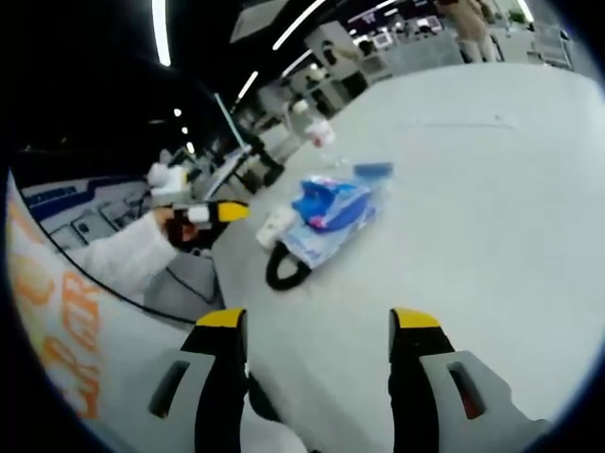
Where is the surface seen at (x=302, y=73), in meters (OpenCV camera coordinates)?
(-0.258, -3.261, 3.554)

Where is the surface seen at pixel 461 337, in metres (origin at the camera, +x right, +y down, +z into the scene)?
(0.131, 0.104, 0.118)

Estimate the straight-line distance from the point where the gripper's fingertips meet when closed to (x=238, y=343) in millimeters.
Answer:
71

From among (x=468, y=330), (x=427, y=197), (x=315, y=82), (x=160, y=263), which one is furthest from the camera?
(x=315, y=82)

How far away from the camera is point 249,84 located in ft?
12.326

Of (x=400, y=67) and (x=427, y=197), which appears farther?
(x=400, y=67)

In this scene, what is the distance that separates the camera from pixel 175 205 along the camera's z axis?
27.2 cm

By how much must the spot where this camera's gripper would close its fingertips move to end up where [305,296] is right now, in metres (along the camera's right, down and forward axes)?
(-0.022, 0.052, 0.140)

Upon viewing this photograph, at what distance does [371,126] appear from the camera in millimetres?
520

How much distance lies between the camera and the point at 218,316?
3.47 inches

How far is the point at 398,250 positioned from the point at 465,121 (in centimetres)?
32.1

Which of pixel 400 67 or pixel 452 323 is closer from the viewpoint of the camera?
pixel 452 323

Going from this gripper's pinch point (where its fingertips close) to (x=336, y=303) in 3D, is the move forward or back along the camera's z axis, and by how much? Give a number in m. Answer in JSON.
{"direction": "forward", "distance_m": 0.104}

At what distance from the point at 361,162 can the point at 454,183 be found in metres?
0.223

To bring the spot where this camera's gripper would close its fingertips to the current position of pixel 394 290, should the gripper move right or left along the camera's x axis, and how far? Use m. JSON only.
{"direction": "right", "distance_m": 0.077}

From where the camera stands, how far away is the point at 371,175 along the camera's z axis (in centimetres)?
33.4

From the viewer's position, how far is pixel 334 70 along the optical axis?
104.39 inches

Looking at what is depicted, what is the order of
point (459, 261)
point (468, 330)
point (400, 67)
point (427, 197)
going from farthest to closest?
point (400, 67), point (427, 197), point (459, 261), point (468, 330)

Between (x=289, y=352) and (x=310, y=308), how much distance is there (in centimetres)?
6.8

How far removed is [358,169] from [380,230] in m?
0.149

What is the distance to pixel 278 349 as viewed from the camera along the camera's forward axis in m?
0.228

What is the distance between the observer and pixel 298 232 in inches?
12.86

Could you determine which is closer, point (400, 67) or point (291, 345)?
point (291, 345)

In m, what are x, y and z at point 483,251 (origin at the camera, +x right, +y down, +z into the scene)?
(0.177, 0.032, 0.152)

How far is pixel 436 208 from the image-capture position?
0.227 m

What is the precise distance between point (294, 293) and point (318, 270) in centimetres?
5.0

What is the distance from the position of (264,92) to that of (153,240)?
489.0cm
